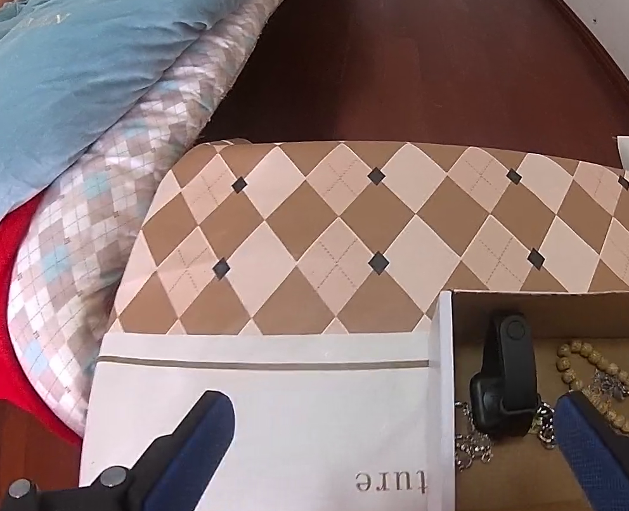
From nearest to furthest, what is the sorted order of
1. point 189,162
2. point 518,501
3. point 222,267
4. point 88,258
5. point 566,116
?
point 518,501
point 222,267
point 88,258
point 189,162
point 566,116

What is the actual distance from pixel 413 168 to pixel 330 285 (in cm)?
12.9

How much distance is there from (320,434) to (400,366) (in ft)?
0.22

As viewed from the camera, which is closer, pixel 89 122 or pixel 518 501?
pixel 518 501

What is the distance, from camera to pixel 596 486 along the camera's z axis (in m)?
0.06

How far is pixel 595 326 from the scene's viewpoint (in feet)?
0.66

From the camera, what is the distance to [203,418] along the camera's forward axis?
9.8 cm

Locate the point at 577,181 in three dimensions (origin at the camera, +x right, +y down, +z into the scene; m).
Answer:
(0.236, -0.073, 0.292)

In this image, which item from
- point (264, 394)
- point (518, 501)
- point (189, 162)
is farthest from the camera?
point (189, 162)

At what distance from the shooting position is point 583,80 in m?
1.06

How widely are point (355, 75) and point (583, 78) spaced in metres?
0.84

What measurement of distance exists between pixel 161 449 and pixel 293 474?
162 millimetres

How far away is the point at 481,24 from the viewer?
1.30m

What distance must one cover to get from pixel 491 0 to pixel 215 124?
4.677ft

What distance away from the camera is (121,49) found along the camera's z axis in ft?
1.14

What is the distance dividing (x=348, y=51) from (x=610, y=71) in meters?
0.99

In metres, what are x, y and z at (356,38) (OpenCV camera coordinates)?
(0.120, -0.814, 1.297)

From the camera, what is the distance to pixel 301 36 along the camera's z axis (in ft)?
4.46

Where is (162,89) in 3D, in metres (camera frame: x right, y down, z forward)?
(-0.206, -0.214, 0.447)

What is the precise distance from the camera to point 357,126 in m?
1.03

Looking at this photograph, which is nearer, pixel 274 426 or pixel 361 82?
pixel 274 426

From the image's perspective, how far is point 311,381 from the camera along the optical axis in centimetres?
24.5
